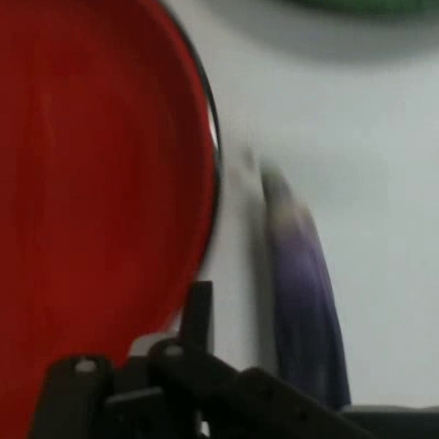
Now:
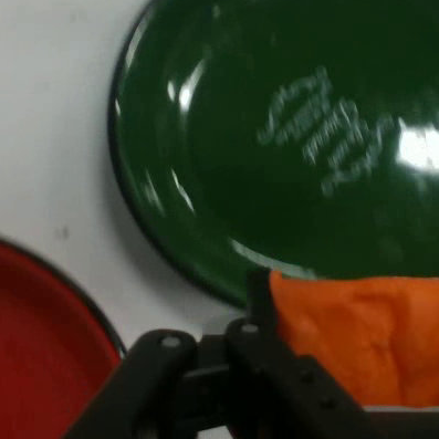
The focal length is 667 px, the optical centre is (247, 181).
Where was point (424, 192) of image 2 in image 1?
out of view
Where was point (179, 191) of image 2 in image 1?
out of view
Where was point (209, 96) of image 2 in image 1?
out of view
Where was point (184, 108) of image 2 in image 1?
out of view
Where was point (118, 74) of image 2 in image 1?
out of view
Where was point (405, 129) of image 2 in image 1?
out of view
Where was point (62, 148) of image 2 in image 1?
out of view
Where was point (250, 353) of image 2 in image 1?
on the gripper
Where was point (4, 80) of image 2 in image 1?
out of view
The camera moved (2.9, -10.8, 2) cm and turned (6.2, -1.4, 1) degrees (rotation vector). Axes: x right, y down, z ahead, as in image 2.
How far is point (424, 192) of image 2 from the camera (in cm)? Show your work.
Same point in image 1: out of view, so can't triangulate
Depth ≈ 33.2 cm
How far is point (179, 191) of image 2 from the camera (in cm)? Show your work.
Same point in image 1: out of view, so can't triangulate
Depth ≈ 33.6 cm
